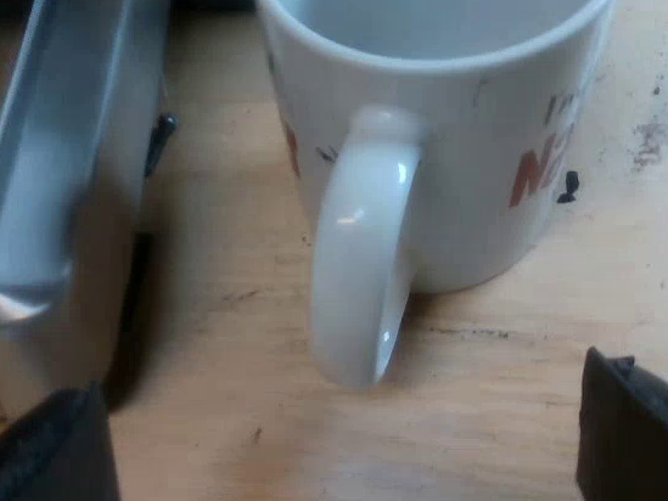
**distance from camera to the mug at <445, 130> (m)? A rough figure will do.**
0.17 m.

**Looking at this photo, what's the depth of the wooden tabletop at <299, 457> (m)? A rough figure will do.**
0.21 m.

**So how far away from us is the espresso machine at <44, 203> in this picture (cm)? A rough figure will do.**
19 cm.

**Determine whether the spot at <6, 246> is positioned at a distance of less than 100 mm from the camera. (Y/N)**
N.

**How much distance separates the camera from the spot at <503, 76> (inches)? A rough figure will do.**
6 in.

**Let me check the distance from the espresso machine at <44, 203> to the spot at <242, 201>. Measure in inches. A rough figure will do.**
3 in.

